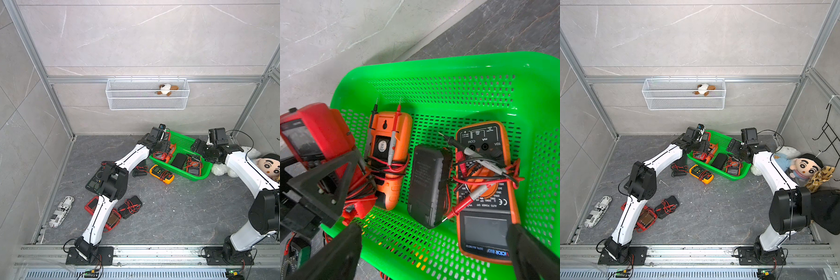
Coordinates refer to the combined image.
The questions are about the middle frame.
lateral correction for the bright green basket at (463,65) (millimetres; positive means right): 30
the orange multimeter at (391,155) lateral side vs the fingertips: left
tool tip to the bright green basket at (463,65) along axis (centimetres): 14.6
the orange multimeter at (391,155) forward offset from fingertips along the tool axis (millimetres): 172
